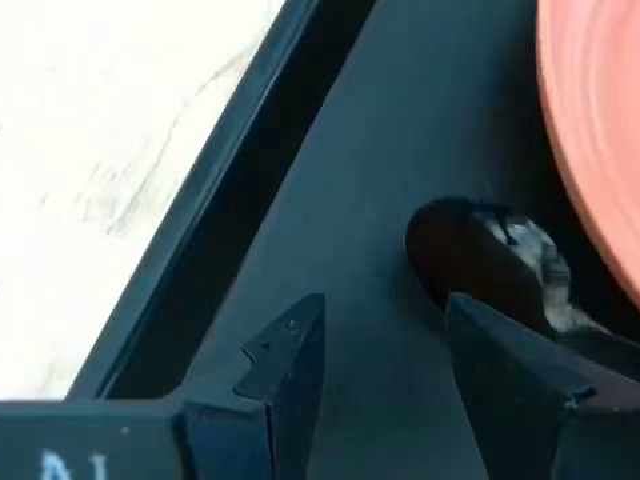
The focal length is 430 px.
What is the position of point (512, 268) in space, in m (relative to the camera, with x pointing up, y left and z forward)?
(-0.008, -0.052, 0.113)

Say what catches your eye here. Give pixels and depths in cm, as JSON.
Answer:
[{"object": "spoon", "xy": [503, 260], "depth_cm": 11.3}]

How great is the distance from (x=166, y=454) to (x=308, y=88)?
141 millimetres

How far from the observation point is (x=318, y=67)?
0.523 ft

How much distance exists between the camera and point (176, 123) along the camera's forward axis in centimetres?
16.0

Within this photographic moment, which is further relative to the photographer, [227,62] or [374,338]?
[227,62]

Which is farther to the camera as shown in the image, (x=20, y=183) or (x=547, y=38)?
(x=20, y=183)

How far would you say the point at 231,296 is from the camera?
14.4 cm

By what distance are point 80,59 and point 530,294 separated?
0.578ft

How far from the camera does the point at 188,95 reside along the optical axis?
16.2 cm

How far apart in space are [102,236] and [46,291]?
0.99 inches

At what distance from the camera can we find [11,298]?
14.9 centimetres

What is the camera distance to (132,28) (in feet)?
0.555

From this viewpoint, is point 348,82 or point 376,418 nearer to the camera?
point 376,418

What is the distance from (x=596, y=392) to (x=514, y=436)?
0.019m

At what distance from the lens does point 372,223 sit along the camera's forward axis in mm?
147

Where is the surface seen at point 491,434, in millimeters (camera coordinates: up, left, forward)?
(-37, -33, 79)

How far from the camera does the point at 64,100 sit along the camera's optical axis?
164 millimetres
